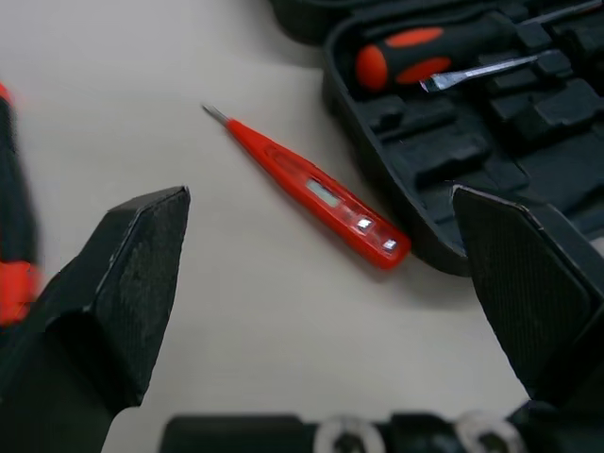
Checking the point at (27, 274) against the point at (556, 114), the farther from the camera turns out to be the point at (556, 114).
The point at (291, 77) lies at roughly 8.8 in from the camera.
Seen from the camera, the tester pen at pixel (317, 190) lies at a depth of 7.3 in.
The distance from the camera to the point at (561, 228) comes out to 2.5 in.
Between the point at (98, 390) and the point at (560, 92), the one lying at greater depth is the point at (560, 92).
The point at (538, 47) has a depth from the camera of 8.7 in.
